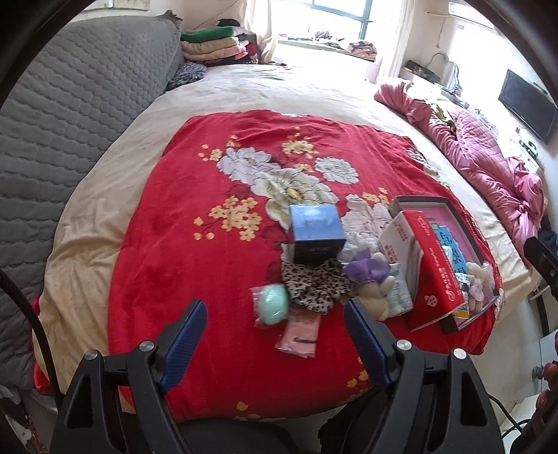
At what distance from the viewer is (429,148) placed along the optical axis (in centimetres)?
69.7

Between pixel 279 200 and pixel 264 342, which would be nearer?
pixel 264 342

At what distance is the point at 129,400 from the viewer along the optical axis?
173 millimetres

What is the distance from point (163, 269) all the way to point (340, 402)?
1.076 feet

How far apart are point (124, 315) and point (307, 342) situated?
0.847 feet

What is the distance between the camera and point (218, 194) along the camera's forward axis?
0.394 m

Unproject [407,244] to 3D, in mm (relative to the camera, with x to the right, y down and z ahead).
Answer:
(199, 1, 285)

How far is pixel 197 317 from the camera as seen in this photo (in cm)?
10.3

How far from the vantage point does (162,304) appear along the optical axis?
0.856 ft

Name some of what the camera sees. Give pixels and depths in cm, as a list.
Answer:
- mint puff [274, 303]: 25.3 cm
- leopard scrunchie [316, 286]: 29.1 cm
- plush red blanket [174, 251]: 30.6 cm
- blue box [316, 229]: 29.7 cm
- little bear [373, 297]: 26.9 cm

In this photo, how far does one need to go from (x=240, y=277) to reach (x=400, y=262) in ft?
0.816

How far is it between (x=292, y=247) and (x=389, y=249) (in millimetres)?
167

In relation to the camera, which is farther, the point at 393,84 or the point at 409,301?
the point at 393,84

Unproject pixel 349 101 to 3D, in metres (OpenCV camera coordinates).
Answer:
(0.364, -0.719, 0.861)

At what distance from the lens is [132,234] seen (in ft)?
1.042

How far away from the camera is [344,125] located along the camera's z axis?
2.102ft

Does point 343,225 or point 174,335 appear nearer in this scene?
point 174,335

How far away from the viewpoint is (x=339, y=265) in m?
0.314
